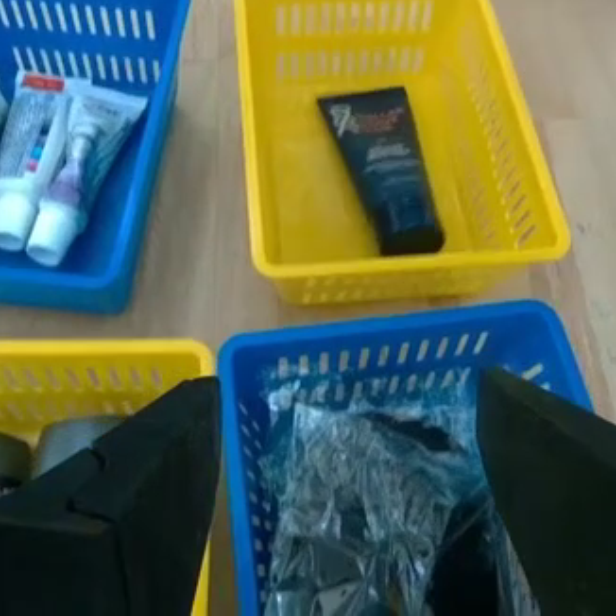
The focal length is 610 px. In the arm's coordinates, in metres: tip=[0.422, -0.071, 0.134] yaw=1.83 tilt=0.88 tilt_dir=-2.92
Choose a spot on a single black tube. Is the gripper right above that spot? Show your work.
Single black tube: pixel (390, 172)
Where the gripper would land: (311, 484)
Offset right in the image ≈ 0.040 m
Offset up in the image ≈ 0.139 m
Image right, in the arm's axes = (cos(yaw), sin(yaw)) = (cos(1.83), sin(1.83)) = (-0.256, 0.967)
Image up, in the arm's axes = (-sin(yaw), cos(yaw)) = (-0.967, -0.256)
Move = offset right · image right + offset up · image up = 0.040 · (-0.256, 0.967) + 0.139 · (-0.967, -0.256) = (-0.145, 0.003) m
Target = tip + move = (0.422, -0.071) + (-0.145, 0.003) = (0.277, -0.068) m
Length of the move = √((-0.145)² + 0.003²) = 0.145 m
Lined up (within 0.02 m)? 0.145 ≥ 0.02, so no
